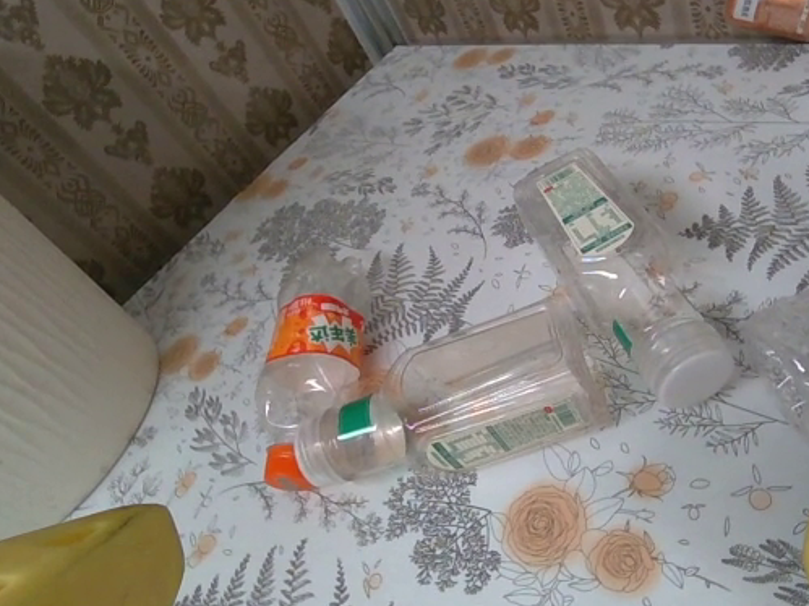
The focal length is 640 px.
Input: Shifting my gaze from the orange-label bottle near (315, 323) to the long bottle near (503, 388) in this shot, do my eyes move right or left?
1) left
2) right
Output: 2
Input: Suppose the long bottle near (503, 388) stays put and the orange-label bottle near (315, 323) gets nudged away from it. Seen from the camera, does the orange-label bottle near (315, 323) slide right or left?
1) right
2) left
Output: 2
